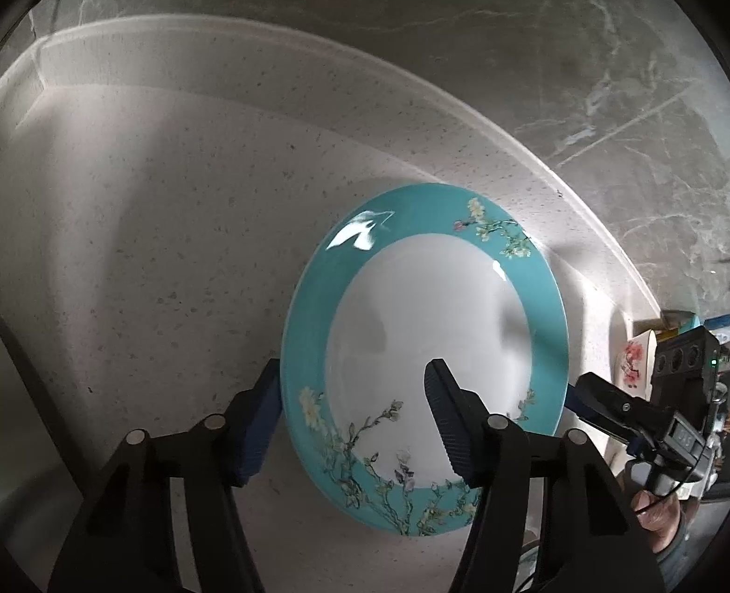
Input: If you stretched a string from pixel (431, 443) straight to pixel (178, 356), how long would it be?
Output: 15 cm
Input: need distance pixel (150, 250) to pixel (168, 338)
Output: 4 cm
Input: Pixel (431, 443) vs pixel (150, 250), which is nearer the lens?
Output: Pixel (150, 250)
Input: From this vantage point, how far off is pixel (207, 276)?
Output: 12 cm
